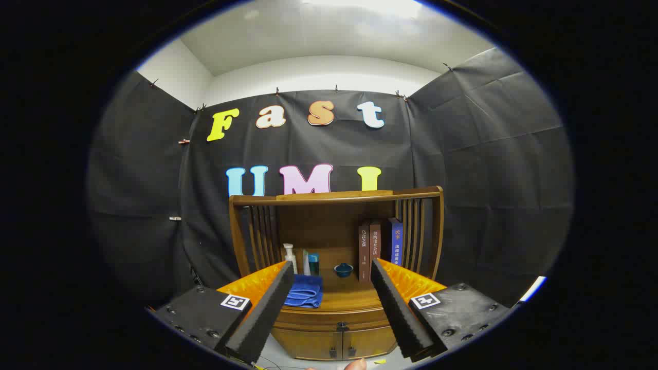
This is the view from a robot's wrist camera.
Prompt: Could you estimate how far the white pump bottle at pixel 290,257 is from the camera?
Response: The white pump bottle at pixel 290,257 sits about 588 mm away.

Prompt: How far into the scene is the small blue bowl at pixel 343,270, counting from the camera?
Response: About 600 mm from the camera.

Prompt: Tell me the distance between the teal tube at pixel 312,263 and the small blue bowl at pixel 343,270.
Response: About 126 mm, straight-line.

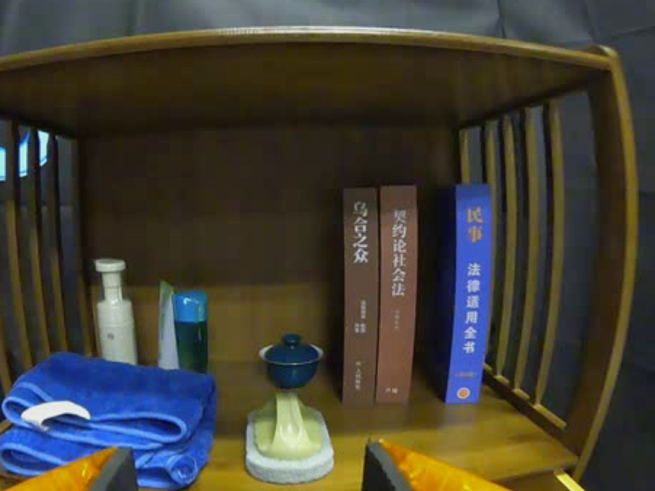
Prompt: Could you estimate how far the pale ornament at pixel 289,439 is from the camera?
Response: The pale ornament at pixel 289,439 sits about 357 mm away.

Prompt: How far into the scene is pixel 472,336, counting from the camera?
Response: About 488 mm from the camera.

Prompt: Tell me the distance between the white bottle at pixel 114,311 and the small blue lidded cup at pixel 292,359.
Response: About 217 mm, straight-line.

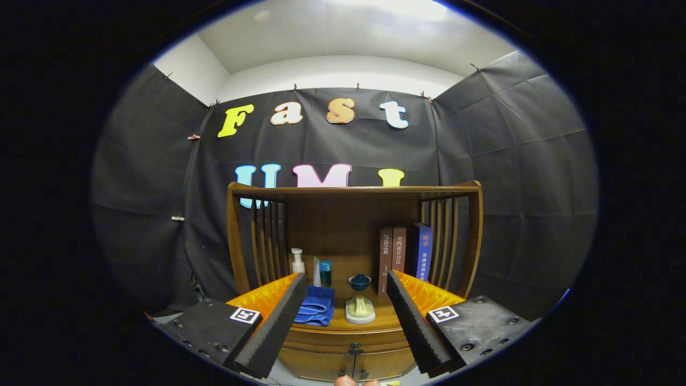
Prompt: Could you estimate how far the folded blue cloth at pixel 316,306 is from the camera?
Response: The folded blue cloth at pixel 316,306 sits about 353 mm away.

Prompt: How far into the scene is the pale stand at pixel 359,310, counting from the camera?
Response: About 357 mm from the camera.

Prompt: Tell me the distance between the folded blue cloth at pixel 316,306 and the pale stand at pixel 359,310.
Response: About 109 mm, straight-line.

